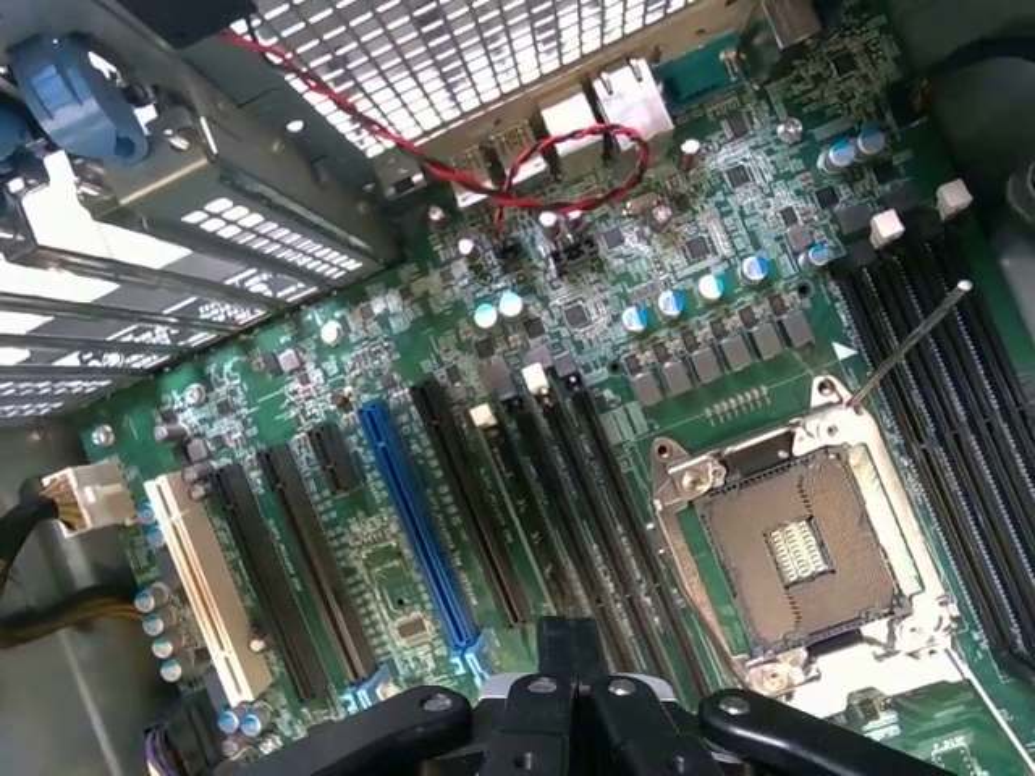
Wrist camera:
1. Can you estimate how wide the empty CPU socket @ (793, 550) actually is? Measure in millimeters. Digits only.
50
